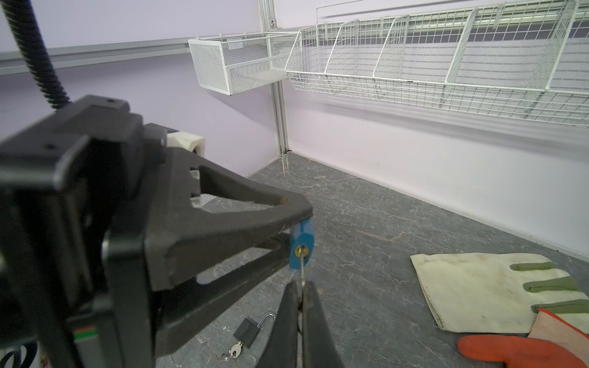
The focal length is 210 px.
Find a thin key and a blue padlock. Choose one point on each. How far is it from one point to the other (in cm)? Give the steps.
Thin key: pixel (236, 350), depth ≈ 32.2 cm
Blue padlock: pixel (301, 231), depth ≈ 11.0 cm
Gap in the image plane ≈ 24.7 cm
Depth gap = 32.2 - 11.0 = 21.2 cm
Total distance = sqrt(gap in the image plane^2 + depth gap^2) = sqrt(24.7^2 + 21.2^2) = 32.6 cm
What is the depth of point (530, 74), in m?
0.36
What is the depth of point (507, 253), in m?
0.42
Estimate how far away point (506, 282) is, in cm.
35.8
